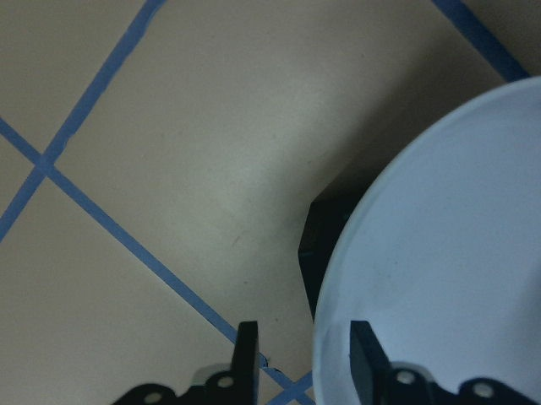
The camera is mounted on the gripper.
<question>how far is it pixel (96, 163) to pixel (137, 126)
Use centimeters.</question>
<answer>3.9 centimeters</answer>
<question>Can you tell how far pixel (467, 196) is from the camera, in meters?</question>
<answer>0.175 meters</answer>
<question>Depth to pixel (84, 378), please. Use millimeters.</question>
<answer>312 millimeters</answer>
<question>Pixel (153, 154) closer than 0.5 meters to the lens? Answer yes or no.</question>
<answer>yes</answer>
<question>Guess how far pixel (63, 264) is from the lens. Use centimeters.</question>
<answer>28.4 centimeters</answer>
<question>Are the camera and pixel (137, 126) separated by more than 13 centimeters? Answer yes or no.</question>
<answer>yes</answer>
